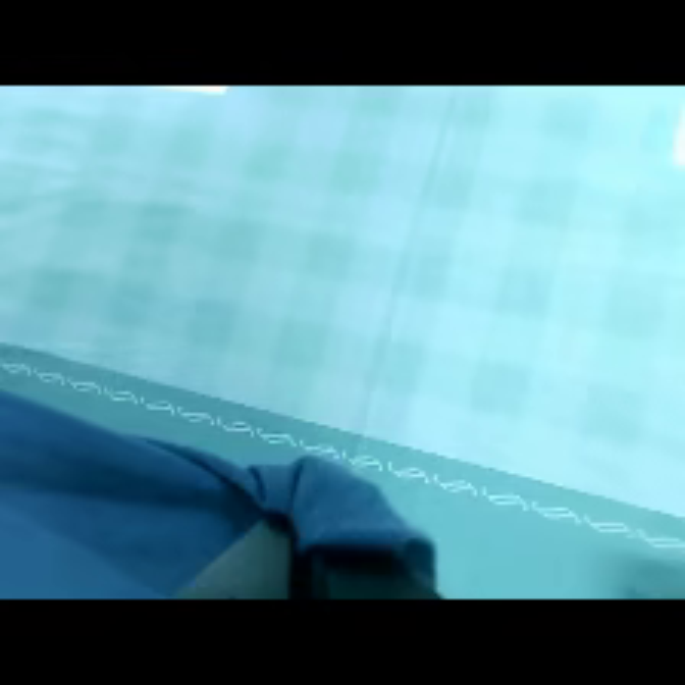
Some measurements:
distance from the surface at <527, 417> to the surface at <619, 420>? Somewhere around 60mm.
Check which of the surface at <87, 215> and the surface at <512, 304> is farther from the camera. The more distant is the surface at <87, 215>.
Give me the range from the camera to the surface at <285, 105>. It's roughly 605mm from the lens.
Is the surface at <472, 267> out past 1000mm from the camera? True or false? false
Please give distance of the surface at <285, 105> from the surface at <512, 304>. They're about 262mm apart.
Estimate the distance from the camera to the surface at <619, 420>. Roughly 488mm.
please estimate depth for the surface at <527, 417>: 502mm from the camera.
